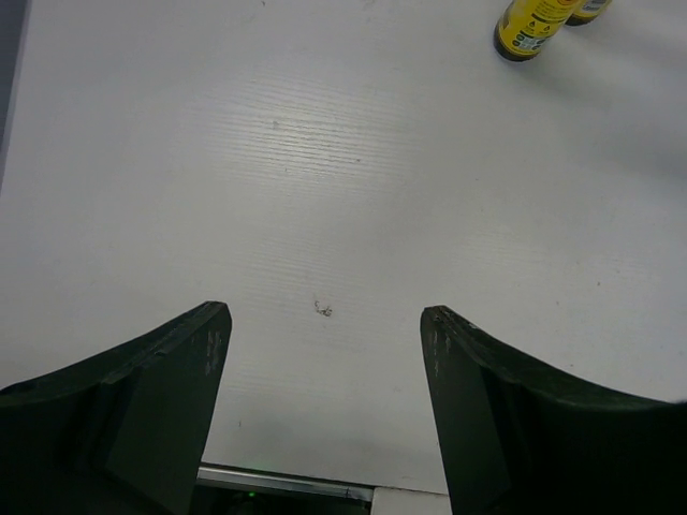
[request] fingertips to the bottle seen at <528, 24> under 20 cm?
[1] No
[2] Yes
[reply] 1
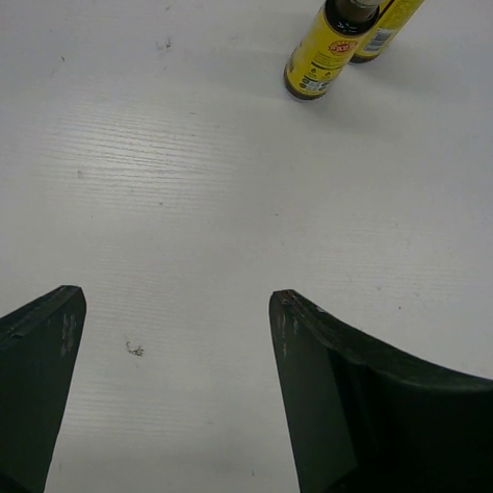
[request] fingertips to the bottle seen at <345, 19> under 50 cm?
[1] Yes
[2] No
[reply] 1
